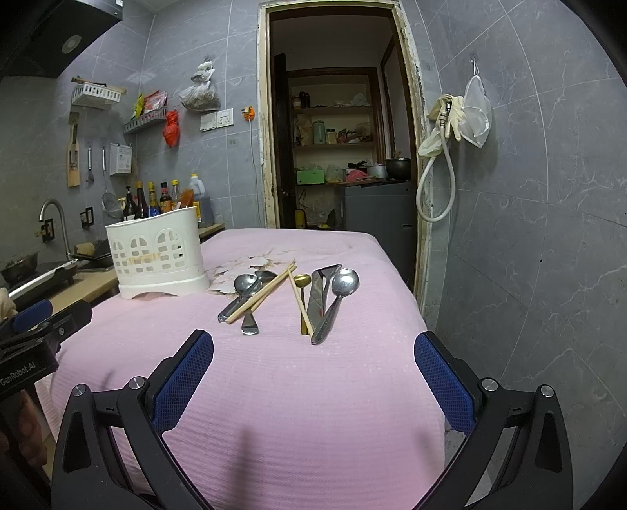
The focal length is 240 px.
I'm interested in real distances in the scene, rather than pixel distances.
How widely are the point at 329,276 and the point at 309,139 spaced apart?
2.125 metres

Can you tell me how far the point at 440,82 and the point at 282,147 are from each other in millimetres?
1249

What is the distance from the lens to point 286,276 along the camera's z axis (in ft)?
1.277

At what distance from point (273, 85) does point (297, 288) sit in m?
1.102

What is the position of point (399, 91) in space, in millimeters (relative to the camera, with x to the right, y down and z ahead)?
(674, -1294, 1402)

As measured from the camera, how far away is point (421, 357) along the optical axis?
0.318 feet

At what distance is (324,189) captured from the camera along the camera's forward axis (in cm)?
220.6

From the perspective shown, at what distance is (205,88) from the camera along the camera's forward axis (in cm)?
80.3

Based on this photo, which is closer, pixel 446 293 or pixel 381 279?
pixel 381 279

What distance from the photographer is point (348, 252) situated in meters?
0.471

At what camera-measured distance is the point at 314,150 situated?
2167 millimetres

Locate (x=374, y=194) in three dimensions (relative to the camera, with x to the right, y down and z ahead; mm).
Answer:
(368, -395, 1342)

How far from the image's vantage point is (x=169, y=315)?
0.883ft

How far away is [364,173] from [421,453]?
6.874ft

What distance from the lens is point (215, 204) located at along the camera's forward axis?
41.58 inches

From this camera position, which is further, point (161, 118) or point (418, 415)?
point (161, 118)
